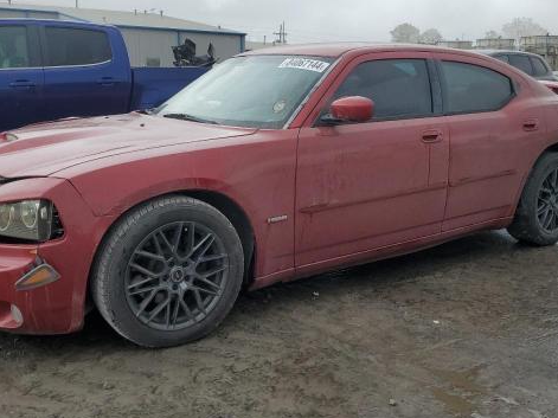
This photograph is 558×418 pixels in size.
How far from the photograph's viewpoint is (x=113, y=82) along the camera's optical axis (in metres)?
7.10

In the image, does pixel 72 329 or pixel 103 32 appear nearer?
pixel 72 329

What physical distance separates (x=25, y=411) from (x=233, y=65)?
8.41 ft

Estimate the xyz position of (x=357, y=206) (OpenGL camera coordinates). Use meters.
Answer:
(0.44, 0.01, -3.66)

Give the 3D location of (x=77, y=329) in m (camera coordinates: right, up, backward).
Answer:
(-0.91, -0.54, -2.91)

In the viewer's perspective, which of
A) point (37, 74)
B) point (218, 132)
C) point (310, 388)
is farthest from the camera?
point (37, 74)

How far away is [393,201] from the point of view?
3.83 meters

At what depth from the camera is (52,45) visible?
22.3 ft

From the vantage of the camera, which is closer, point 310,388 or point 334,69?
point 310,388

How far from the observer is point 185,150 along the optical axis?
3088 mm

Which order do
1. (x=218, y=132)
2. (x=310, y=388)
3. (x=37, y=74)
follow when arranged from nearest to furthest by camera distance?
(x=310, y=388) → (x=218, y=132) → (x=37, y=74)

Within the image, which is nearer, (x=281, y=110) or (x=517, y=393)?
(x=517, y=393)

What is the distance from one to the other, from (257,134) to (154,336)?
3.76 feet

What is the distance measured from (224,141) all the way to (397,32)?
4661cm

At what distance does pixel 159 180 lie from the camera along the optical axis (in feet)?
9.68

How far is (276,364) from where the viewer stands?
117 inches

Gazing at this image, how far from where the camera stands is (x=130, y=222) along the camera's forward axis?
2.89 metres

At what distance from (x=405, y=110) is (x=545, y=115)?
1.35 metres

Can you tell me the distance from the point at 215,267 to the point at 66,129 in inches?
49.0

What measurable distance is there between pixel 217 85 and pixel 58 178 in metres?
1.59

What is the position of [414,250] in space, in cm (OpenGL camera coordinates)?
(86, -26, -414)

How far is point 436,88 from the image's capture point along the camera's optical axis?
415 centimetres

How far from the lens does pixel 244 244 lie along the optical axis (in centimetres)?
334
